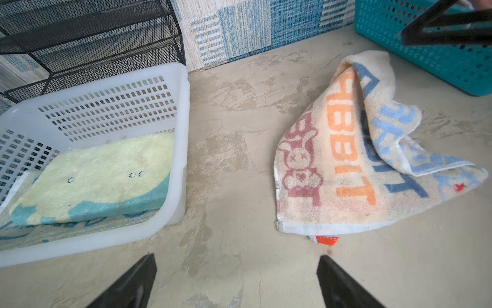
1. If x were measured leftward from the right edge, which of the towel @ [357, 176] and the image centre would have the higher x, the centre or the object?
Options: the object | the centre
the centre
2. If you kept only the pixel columns with index below width / 2, would the part of the white basket @ [129, 105] still be visible?
Options: yes | no
yes
